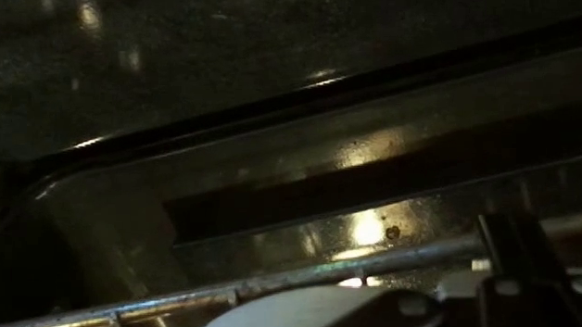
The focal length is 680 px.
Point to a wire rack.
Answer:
(113, 311)

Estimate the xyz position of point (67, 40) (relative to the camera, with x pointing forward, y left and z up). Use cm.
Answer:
(36.5, 11.1, 6.2)

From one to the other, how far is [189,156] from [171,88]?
0.10 meters

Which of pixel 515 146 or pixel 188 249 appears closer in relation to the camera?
pixel 515 146

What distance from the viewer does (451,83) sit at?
0.45 m

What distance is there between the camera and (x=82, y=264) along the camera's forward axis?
1.844 feet

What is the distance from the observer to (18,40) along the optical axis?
1.190 feet

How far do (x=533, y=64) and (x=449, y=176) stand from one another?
0.10 metres

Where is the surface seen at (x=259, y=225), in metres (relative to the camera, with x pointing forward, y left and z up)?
(0.525, 0.022, -0.047)

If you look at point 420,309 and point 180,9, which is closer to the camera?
point 420,309

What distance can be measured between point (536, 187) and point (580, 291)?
1.179ft

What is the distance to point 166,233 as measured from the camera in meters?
0.55

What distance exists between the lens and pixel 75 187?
1.782 ft

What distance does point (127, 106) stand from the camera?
436 mm

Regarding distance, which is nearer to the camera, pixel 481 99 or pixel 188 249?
pixel 481 99

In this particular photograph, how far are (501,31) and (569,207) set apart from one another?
0.519 ft

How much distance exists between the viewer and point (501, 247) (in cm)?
14.0

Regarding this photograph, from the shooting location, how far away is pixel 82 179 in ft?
1.77
